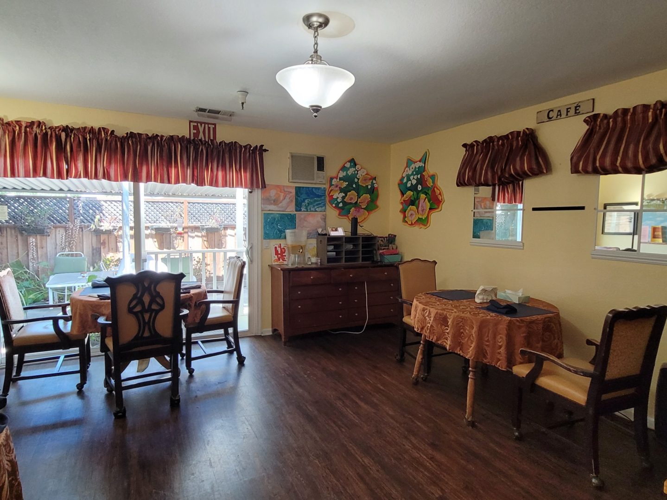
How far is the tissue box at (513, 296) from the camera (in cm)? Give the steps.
Edges: (497, 295), (530, 297)
Physical span: about 26.9 cm
Span in the image = sqrt((530 - 497)^2 + (297 - 295)^2) = 33 px
Focal length: about 370 px
Distance from the camera = focal length * physical span / span in the image = 370 * 26.9 / 33 = 301.6 cm
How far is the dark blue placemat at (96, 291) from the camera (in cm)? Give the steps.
Edges: (80, 291), (109, 291)
Physical span: about 25.2 cm
Span in the image = 109 - 80 = 29 px
Distance from the camera = focal length * physical span / span in the image = 370 * 25.2 / 29 = 321.5 cm
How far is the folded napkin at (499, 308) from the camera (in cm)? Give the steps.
Edges: (488, 304), (517, 312)
Physical span: about 21.1 cm
Span in the image = sqrt((517 - 488)^2 + (312 - 304)^2) = 30 px
Distance from the camera = focal length * physical span / span in the image = 370 * 21.1 / 30 = 260.2 cm
